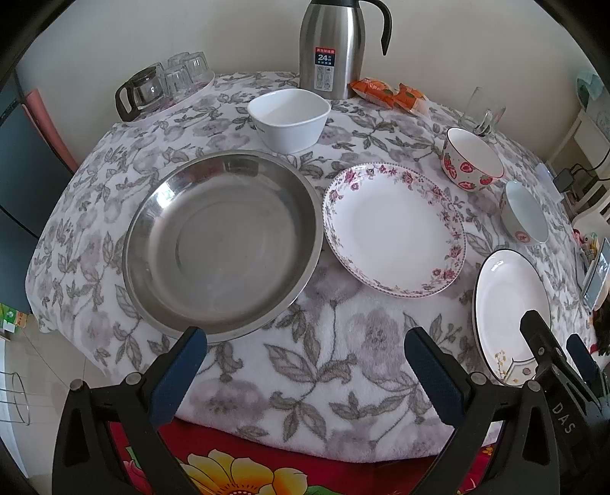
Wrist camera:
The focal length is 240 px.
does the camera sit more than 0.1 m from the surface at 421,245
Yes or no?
yes
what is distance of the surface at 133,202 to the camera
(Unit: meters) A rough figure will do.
roughly 0.28 m
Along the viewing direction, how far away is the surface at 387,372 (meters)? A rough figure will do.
roughly 0.20 m
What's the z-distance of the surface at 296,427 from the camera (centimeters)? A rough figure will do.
roughly 18 cm
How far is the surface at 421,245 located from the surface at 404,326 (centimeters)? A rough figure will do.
roughly 10 cm
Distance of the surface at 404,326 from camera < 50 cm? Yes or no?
yes
